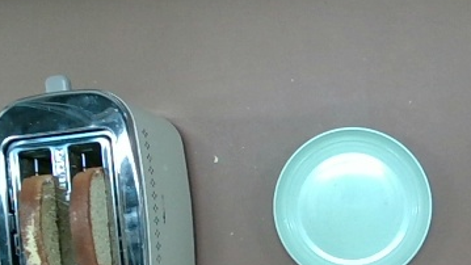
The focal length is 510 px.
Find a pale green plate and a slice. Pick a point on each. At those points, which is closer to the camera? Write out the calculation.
Pale green plate: at (352, 202), depth ~ 65.3 cm
Slice: at (89, 211), depth ~ 46.0 cm
Comparison: 46.0 < 65.3
Closer to the camera: slice
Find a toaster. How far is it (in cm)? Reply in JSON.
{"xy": [61, 133], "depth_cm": 49.6}
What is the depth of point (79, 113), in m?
0.496
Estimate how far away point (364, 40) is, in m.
0.661
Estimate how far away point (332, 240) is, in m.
0.654
